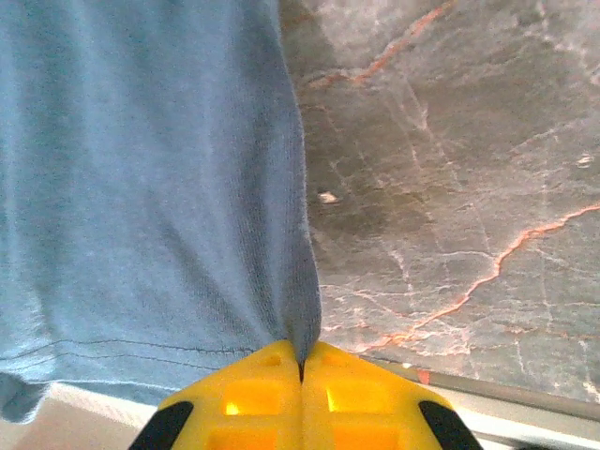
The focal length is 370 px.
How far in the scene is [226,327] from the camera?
0.489ft

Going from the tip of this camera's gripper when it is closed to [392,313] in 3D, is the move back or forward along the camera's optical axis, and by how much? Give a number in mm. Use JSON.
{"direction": "forward", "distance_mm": 38}

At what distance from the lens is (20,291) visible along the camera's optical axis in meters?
0.180

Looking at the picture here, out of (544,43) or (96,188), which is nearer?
(544,43)

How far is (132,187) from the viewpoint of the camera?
0.436 ft

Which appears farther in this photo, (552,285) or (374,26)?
(552,285)

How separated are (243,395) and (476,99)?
0.081 meters

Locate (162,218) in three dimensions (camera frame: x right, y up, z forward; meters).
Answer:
(-0.053, 0.001, 0.136)

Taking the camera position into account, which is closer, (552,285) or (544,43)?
(544,43)

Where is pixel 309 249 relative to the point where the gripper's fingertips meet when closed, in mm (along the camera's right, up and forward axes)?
(2, 26, 23)

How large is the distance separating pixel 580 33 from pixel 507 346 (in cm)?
9.5

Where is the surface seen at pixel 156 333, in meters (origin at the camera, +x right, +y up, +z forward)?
(-0.069, -0.052, 0.170)

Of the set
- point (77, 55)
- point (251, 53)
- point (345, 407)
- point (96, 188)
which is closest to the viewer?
point (345, 407)

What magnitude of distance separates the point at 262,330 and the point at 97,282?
3.32 inches

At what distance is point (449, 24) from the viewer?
3.03 inches

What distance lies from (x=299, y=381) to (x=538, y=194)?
7.3 centimetres

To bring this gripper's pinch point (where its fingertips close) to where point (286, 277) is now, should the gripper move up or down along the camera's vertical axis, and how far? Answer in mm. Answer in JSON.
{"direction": "up", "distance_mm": 17}

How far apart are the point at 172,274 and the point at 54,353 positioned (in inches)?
4.55

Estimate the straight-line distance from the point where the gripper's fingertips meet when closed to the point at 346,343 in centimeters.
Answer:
6.2

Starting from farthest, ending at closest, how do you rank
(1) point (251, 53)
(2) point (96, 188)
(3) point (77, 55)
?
(2) point (96, 188) → (3) point (77, 55) → (1) point (251, 53)

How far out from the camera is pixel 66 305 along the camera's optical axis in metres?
0.181

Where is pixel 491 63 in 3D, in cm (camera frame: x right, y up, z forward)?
(4.1, 3.4, 7.8)

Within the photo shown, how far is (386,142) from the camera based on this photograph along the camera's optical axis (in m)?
0.096

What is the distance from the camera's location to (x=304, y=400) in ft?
0.210

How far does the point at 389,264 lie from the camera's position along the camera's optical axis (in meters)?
0.119

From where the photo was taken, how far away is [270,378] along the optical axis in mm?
72

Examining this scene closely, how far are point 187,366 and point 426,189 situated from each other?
0.140m
